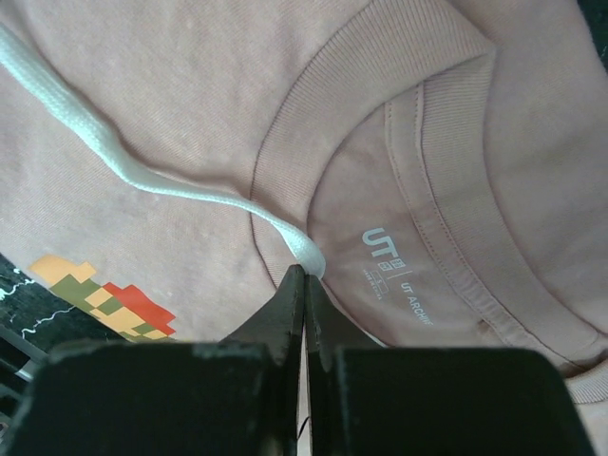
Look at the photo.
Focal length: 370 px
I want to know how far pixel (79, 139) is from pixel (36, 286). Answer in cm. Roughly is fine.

14 cm

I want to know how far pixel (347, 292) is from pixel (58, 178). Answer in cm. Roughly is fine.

12 cm

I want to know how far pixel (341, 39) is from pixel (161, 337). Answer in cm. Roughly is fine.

17 cm

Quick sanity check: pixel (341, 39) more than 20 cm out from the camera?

no

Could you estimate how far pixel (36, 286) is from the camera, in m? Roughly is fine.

0.22 m

